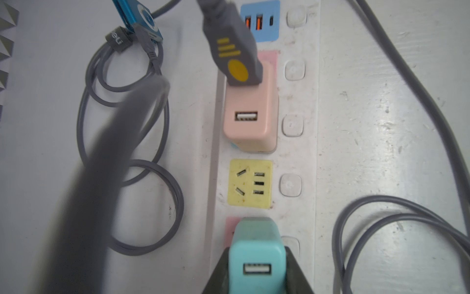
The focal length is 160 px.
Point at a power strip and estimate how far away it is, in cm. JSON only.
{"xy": [291, 210], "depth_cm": 12.7}
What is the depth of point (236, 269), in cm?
7.3
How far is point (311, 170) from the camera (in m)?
0.13
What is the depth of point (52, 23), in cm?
24.6
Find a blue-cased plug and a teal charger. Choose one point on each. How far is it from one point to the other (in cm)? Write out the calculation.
Blue-cased plug: at (134, 13), depth ≈ 15.8 cm
Teal charger: at (257, 252), depth ≈ 7.4 cm
Difference across the image ≈ 20.4 cm
Depth difference = 15.8 − 7.4 = 8.4 cm
Total distance = √(difference across the image² + depth difference²) = √(20.4² + 8.4²) = 22.1 cm
